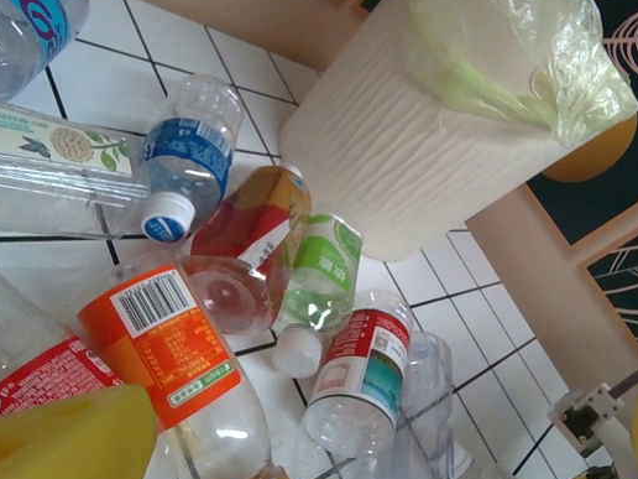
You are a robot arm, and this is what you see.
1. What lateral offset separates the blue-labelled bottle at (188, 149) from the gripper's fingertips? Report lengths in centimetres. Tell me briefly.
Something like 14.0cm to the left.
2. distance from camera to the blue-labelled bottle at (188, 149)? Report lengths in centimetres. Answer in a sentence.
The camera is 33.8cm from the blue-labelled bottle at (188, 149).
3. Please report the distance between the lens and the orange-label bottle at (147, 326). Report lengths in centimetres. Tell me briefly.
Close to 24.4cm.
4. left or right for the orange-label bottle at (147, 326)
Tell me briefly.
Left.
